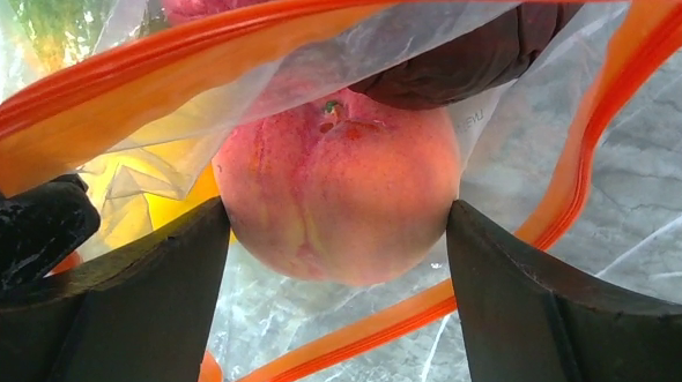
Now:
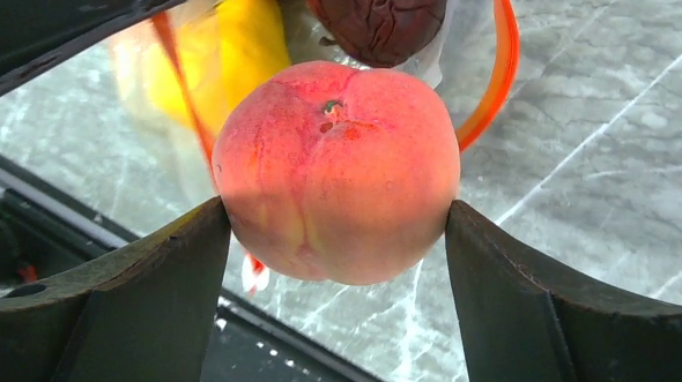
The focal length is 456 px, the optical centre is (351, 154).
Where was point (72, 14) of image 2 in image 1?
moved
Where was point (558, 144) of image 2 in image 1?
[619, 233]
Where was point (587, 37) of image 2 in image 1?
[673, 99]
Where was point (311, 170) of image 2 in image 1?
moved
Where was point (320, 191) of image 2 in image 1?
moved
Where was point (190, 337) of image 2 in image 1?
on the gripper
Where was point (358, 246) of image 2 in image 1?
moved
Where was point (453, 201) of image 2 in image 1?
on the gripper
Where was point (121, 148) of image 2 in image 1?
hidden
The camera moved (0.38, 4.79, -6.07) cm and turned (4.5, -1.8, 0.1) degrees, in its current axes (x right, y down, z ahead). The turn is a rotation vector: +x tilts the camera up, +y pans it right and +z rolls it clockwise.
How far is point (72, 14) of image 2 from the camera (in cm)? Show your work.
Same point in image 1: it moved, so can't triangulate
Estimated depth ~ 11.5 cm
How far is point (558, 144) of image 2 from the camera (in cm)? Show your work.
Same point in image 1: (619, 233)
Lens distortion: small
With the camera's turn undone = (619, 233) rotated by (-4.5, 1.8, -0.1) degrees = (644, 272)
Shift in y = 272 - 144 = 128 px
Pixels from centre = 272 - 154 = 118 px
Depth = (focal length * move down - pixels from centre * move ahead) / shift = (456 * 4.79 - 118 * (-6.07)) / 128 = (2184.24 - (-716.26)) / 128 = 2900.5 / 128 = 22.7 cm
